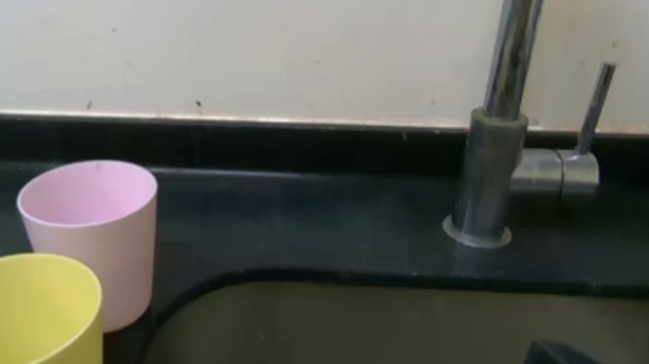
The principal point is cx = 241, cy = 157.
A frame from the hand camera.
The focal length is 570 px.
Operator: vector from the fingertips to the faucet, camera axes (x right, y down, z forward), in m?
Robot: [0.182, -0.026, 0.295]
